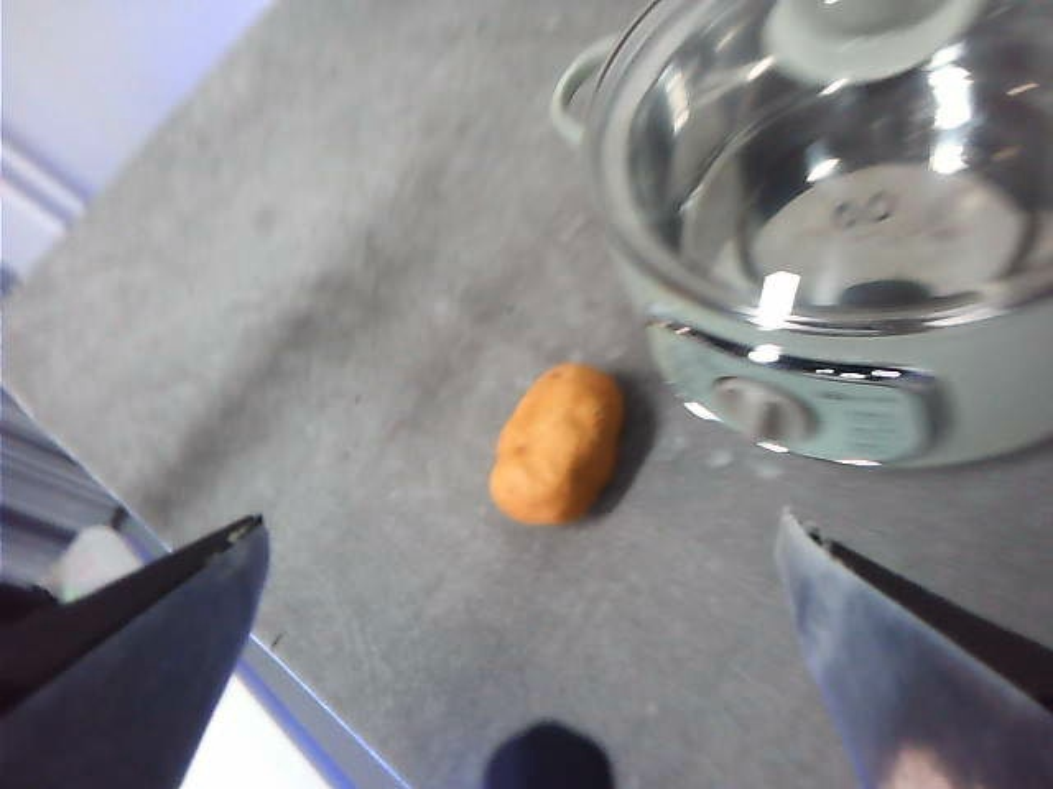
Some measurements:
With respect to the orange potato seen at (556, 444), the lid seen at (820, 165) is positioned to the right in the frame.
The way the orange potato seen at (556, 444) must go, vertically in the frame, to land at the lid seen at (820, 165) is up.
